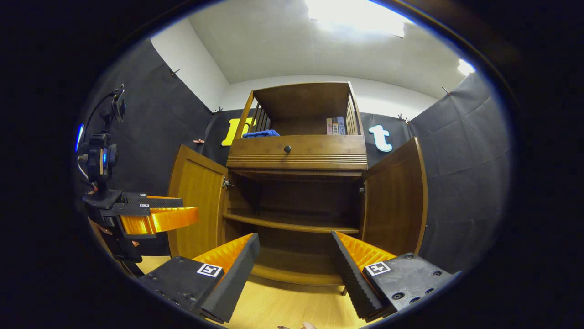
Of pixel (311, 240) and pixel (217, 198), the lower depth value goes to pixel (217, 198).
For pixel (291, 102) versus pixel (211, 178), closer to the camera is pixel (211, 178).
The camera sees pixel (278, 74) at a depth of 80.5 inches.
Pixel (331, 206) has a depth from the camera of 30.9 inches.
